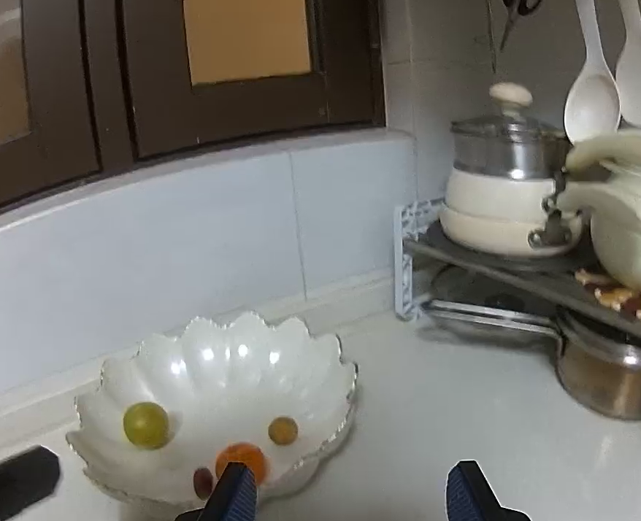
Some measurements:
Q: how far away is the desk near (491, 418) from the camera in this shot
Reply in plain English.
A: The depth of the desk near (491, 418) is 41.5cm.
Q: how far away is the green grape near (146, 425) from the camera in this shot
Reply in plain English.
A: Looking through the camera, the green grape near (146, 425) is about 39.4cm away.
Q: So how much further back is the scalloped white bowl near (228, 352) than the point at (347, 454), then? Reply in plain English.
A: How much farther the scalloped white bowl near (228, 352) is than the point at (347, 454) from the camera: 12.1cm.
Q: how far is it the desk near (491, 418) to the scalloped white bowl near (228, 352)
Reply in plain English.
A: Going straight from the desk near (491, 418) to the scalloped white bowl near (228, 352) covers 30.5cm.
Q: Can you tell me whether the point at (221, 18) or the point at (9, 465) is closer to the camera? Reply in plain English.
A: In this photo, of the point at (221, 18) and the point at (9, 465), the one closer to the camera is the point at (9, 465).
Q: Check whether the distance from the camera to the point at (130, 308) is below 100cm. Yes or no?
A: yes
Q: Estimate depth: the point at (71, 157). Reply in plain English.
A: The point at (71, 157) sits 48.0cm from the camera.
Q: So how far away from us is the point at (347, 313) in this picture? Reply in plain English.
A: The range from the camera to the point at (347, 313) is 62.7cm.
